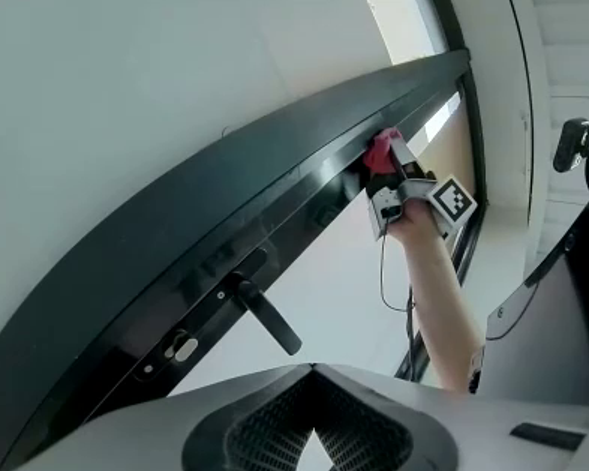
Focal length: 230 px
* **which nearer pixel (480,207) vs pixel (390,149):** Pixel (390,149)
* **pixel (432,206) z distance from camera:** 29.9 centimetres
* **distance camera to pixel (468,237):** 96.4 centimetres
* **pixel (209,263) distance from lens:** 21.1 centimetres
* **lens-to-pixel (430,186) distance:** 29.9 centimetres
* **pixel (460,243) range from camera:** 94.1 centimetres
